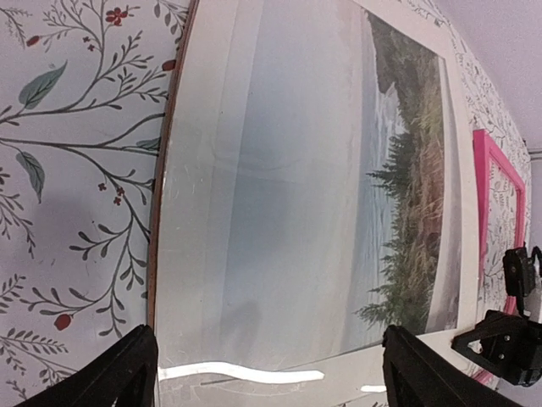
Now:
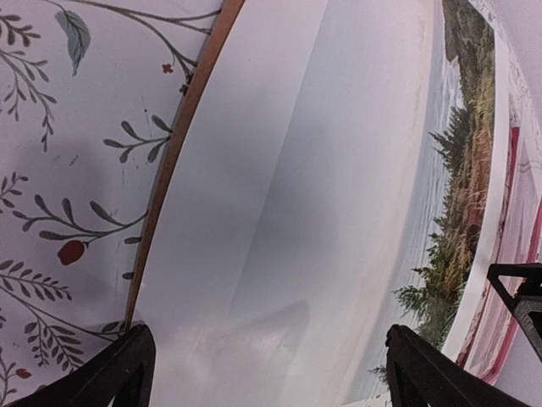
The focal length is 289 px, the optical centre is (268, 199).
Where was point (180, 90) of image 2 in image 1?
[114, 201]
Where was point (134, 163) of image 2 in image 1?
[92, 259]
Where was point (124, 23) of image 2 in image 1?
[64, 155]
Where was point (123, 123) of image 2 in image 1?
[79, 233]
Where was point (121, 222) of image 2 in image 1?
[92, 299]
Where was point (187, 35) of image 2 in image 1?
[112, 155]
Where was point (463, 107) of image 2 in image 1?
[405, 131]
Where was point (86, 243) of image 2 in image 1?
[71, 315]
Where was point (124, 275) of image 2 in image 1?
[100, 334]
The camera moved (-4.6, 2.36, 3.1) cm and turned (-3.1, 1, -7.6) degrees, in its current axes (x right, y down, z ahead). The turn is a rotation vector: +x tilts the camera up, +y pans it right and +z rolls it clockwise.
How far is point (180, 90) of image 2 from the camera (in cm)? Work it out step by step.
In image 1: (114, 201)
Lens distortion: too large to triangulate
Estimated depth ≈ 9.8 cm
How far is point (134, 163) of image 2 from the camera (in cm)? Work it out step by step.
In image 1: (92, 259)
Lens distortion: too large to triangulate
Estimated depth ≈ 9.2 cm
